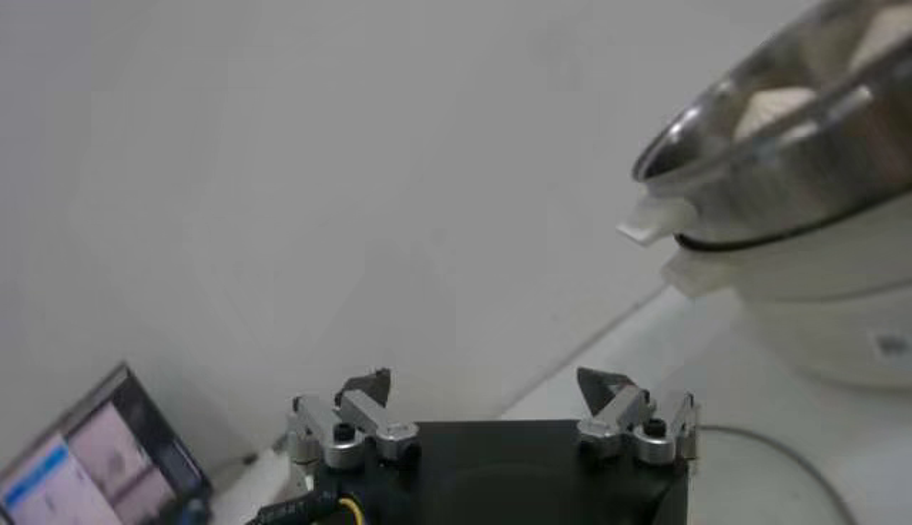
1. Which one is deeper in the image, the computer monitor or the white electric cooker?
The computer monitor
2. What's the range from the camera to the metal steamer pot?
About 0.251m
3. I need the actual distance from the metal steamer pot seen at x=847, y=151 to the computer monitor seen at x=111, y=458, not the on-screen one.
About 0.994m
